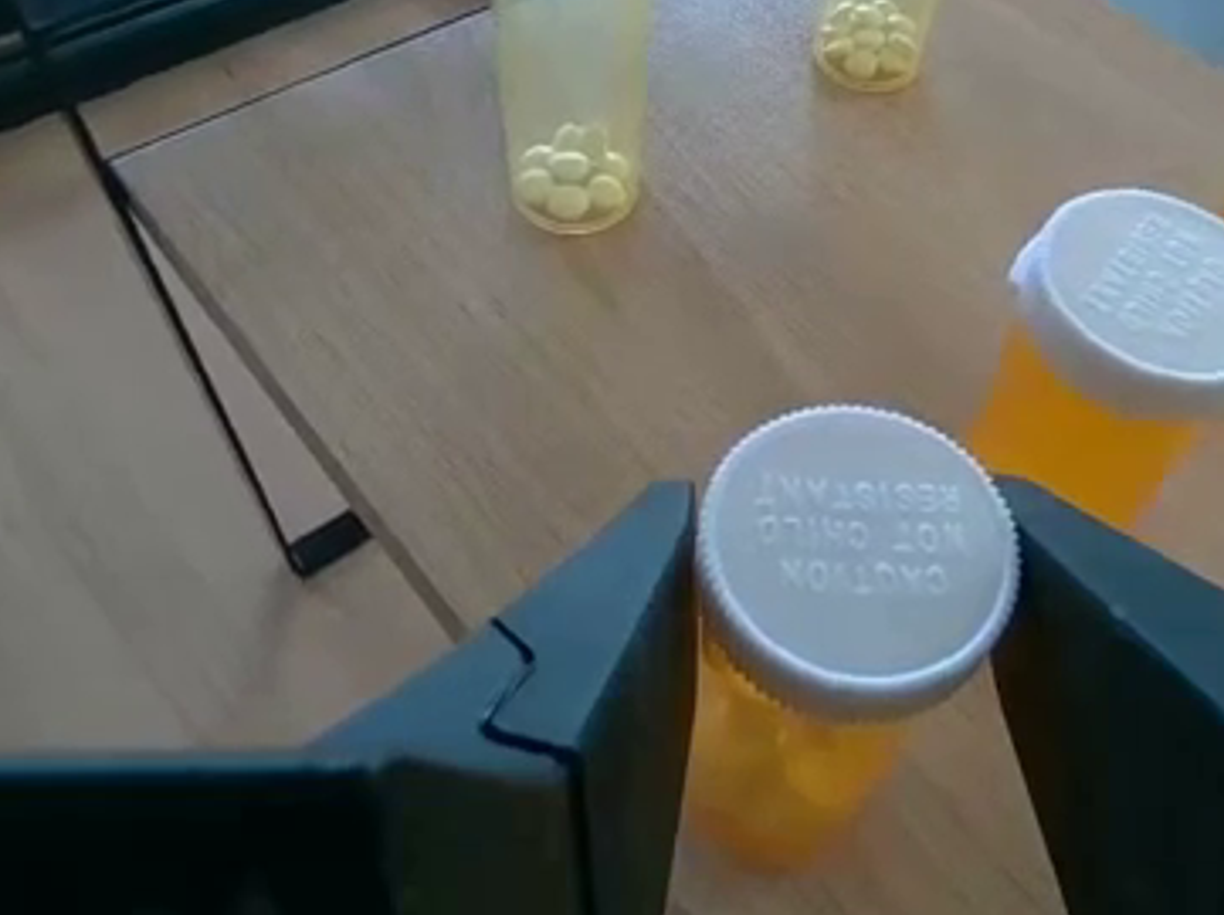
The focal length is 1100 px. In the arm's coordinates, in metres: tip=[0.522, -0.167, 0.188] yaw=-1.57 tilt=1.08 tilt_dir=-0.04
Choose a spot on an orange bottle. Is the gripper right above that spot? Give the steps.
Orange bottle: pixel (828, 621)
Spot straight below the gripper: (855, 518)
Error right in the picture ≈ -0.005 m
Error up in the picture ≈ -0.019 m
Picture right, in the arm's axes = (cos(yaw), sin(yaw)) = (cos(-1.57), sin(-1.57)) = (0.001, -1.000)
Picture up, in the arm's axes = (-sin(yaw), cos(yaw)) = (1.000, 0.001)
Move = error right × picture right + error up × picture up = -0.005 × (0.001, -1.000) + (-0.019) × (1.000, 0.001) = (-0.019, 0.005) m
Target = tip + move = (0.522, -0.167) + (-0.019, 0.005) = (0.503, -0.162) m
Distance to move = √((-0.019)² + 0.005²) = 0.01965 m
Lined up (within 0.02 m)? 0.01965 < 0.02, so yes
